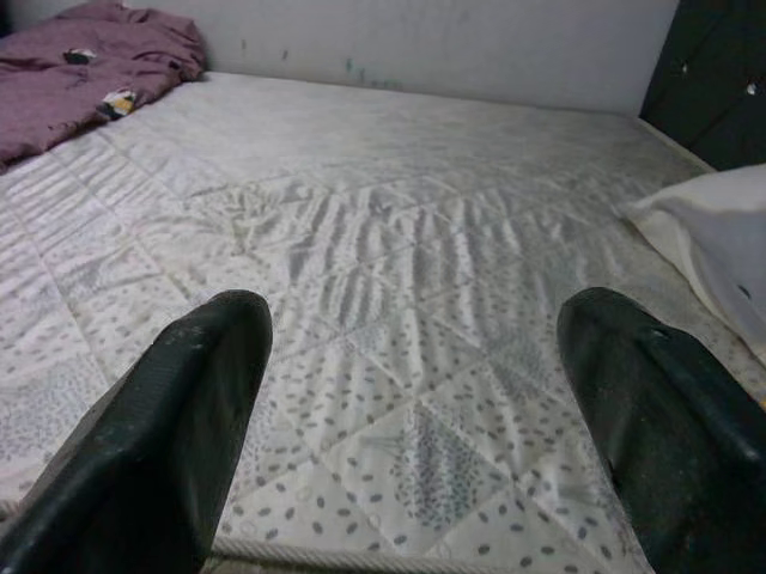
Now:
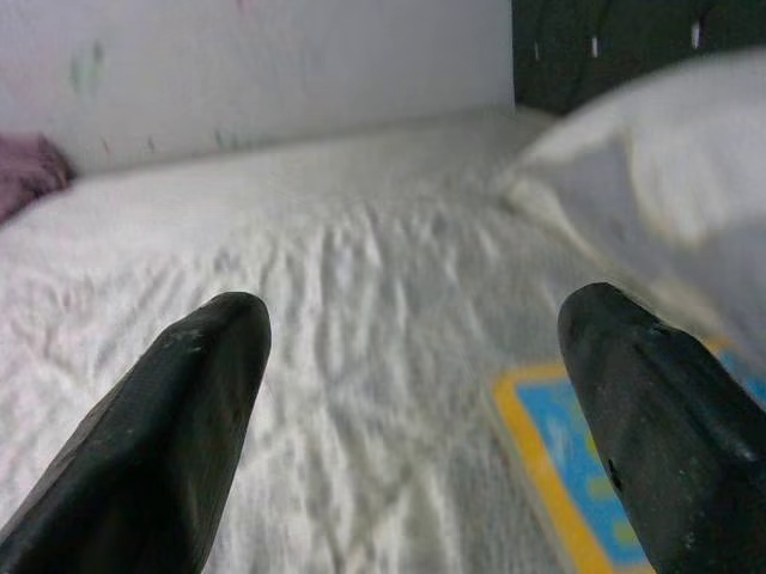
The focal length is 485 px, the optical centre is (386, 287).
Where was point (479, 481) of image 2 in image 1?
hidden
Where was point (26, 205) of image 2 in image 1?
[173, 89]
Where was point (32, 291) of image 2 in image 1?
[209, 185]
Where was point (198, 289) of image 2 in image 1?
[358, 228]
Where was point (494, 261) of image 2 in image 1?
[616, 278]
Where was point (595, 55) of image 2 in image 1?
[747, 97]
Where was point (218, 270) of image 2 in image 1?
[373, 215]
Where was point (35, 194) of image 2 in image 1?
[181, 80]
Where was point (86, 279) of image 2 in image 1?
[254, 187]
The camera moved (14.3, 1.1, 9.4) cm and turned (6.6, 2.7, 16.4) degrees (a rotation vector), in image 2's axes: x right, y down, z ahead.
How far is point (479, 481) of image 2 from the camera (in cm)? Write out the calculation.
Match in image 1: hidden, so can't triangulate
Depth ≈ 27.5 cm
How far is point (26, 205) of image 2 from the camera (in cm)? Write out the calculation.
Match in image 1: (173, 89)
Lens distortion: small
Without the rotation = (173, 89) rotated by (-6.6, -2.7, -16.4) degrees = (113, 217)
Parallax in x = 113 - 26 = 87 px
Pixels from centre = 113 - 386 = -273 px
Depth = (focal length × move right - pixels from centre × move ahead) / parallax = (485 × 14.3 - (-273) × 9.4) / 87 = (6935.5 - (-2566.2)) / 87 = 9501.7 / 87 = 109.2 cm
